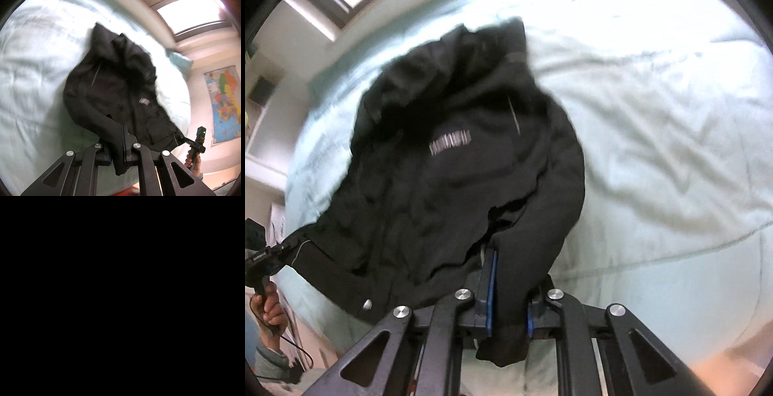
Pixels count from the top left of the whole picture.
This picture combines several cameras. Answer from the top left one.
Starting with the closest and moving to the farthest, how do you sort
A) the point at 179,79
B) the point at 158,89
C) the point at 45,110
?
1. the point at 45,110
2. the point at 158,89
3. the point at 179,79

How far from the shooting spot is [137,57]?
1.245ft

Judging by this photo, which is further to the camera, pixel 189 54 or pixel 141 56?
pixel 189 54

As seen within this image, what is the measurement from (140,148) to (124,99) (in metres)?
0.27

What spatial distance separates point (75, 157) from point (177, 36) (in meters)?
1.44

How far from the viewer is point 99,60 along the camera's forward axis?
0.30 meters

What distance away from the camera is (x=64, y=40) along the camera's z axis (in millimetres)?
247

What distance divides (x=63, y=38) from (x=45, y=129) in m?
0.32

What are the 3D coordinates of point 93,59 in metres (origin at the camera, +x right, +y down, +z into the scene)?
(-0.086, -0.139, 0.275)

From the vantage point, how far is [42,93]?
165mm

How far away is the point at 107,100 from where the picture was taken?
0.934ft

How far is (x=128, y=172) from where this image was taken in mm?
273

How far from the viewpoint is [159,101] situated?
0.63m

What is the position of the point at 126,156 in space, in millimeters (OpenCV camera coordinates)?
(6, 48, 70)

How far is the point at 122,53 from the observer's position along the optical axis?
349mm

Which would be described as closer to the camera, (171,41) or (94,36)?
(94,36)

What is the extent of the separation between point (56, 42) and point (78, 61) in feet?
0.41

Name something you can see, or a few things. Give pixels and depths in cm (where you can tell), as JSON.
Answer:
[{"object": "bed", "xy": [30, 78]}, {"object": "coloured wall map", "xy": [224, 104]}, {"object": "teal pillow", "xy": [179, 59], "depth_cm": 88.4}, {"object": "window", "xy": [189, 15]}]
